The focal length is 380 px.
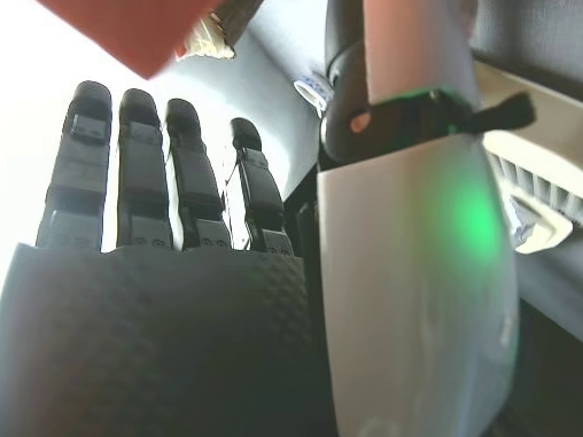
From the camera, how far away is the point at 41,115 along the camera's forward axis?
0.435 metres

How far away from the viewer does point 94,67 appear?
44.3 centimetres

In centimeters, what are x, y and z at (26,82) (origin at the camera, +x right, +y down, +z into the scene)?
(-29.2, -15.1, 41.0)

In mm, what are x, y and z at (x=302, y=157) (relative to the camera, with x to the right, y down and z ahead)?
(20, -112, 719)

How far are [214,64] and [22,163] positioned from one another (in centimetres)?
27.0

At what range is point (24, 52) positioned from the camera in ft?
1.295

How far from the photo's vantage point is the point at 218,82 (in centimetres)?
53.5

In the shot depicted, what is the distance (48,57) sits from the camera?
411mm

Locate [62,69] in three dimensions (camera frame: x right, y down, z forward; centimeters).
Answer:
(-25.9, -16.9, 42.4)

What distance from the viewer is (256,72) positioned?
560 millimetres

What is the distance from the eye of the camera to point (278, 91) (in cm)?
60.3

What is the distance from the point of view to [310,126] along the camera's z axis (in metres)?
0.685

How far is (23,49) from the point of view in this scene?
0.393 metres
